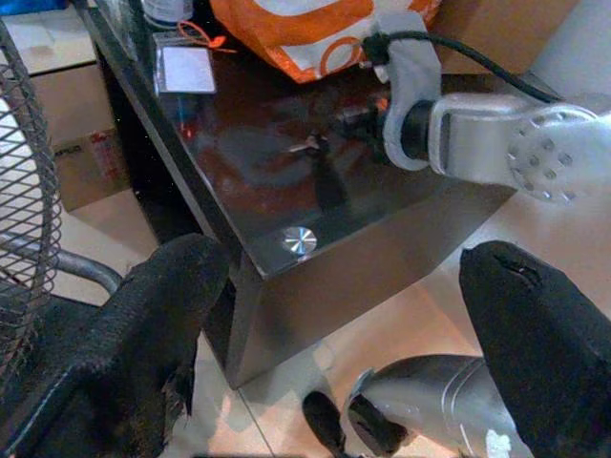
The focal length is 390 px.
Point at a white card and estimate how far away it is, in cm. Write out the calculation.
Pixel: (187, 69)
Endpoints: (163, 69), (211, 69)
Size in pixels = 211 - 163 = 48 px
Actual size ≈ 5.1 cm
Distance = focal length * actual size / size in pixels = 390 * 5.1 / 48 = 41.4 cm
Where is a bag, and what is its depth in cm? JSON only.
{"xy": [308, 38], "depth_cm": 42.0}
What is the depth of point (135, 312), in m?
0.065
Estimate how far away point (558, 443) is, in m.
0.066
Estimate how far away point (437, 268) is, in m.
0.980
